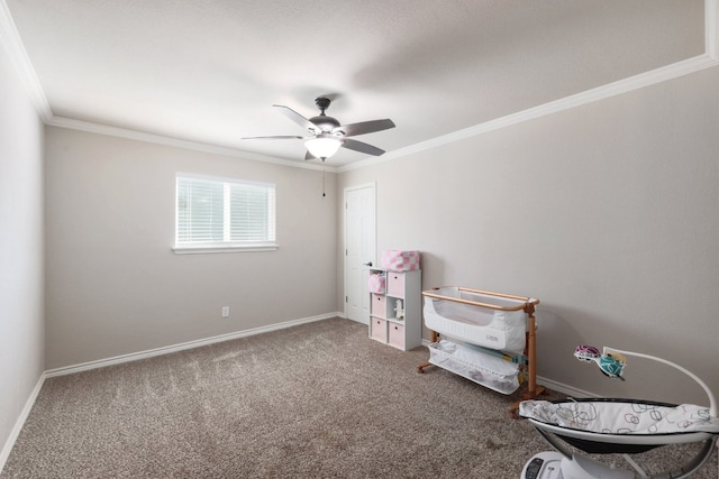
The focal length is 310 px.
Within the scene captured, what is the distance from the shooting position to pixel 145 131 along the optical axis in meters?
3.36

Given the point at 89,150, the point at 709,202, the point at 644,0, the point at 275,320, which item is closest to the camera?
the point at 644,0

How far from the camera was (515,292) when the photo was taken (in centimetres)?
297

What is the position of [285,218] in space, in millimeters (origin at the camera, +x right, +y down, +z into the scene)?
(-1061, -308, 4539)

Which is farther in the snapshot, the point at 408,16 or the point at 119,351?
the point at 119,351

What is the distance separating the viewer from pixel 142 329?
3.40 meters

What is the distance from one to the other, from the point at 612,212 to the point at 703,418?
153cm

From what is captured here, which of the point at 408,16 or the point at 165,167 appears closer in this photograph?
the point at 408,16

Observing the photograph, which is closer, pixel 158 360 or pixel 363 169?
pixel 158 360

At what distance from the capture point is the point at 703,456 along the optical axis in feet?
3.95

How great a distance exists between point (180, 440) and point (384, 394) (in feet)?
4.88

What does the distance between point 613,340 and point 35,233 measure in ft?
15.4

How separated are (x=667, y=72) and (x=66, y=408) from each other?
496cm

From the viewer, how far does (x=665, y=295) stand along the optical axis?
7.15ft

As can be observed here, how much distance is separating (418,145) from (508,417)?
9.49ft

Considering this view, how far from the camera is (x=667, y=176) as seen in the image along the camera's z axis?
217 centimetres

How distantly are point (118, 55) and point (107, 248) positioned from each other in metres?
2.05

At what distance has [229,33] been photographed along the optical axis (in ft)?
5.76

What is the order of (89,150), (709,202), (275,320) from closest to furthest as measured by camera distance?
(709,202) → (89,150) → (275,320)

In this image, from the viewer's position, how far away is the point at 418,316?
379cm

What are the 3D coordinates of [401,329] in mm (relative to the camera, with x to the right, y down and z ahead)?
(493, 1051, 3680)

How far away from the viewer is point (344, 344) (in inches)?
149

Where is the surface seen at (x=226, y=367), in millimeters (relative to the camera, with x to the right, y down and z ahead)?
(-1340, 1289, 3168)
